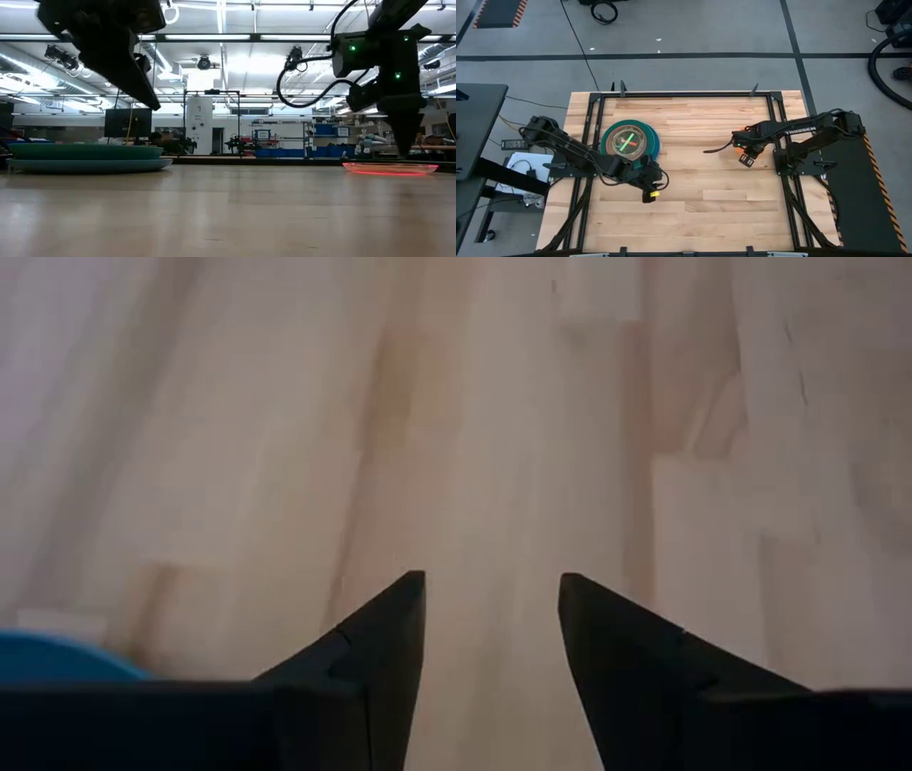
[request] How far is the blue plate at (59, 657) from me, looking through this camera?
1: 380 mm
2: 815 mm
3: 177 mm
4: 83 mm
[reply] 3: 177 mm
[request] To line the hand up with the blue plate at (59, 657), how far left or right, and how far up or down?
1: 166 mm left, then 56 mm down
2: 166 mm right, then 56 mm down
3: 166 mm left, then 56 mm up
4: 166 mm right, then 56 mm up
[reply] 1: 166 mm left, then 56 mm down
